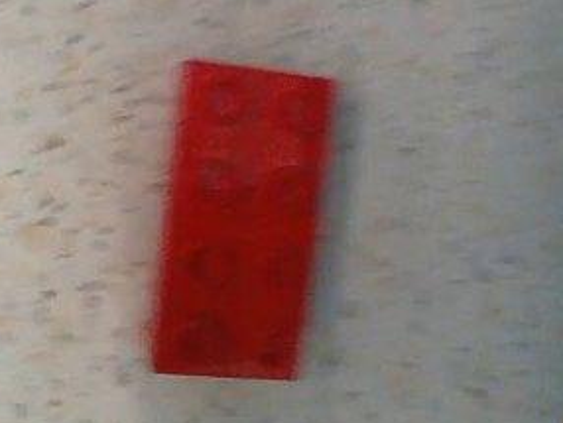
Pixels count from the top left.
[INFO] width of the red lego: 0.03 m.
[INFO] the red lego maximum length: 0.06 m.
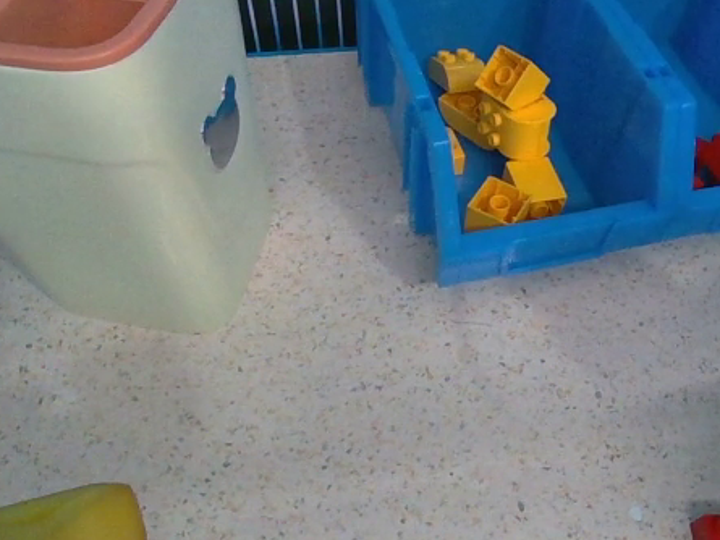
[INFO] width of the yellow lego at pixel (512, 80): 0.04 m.
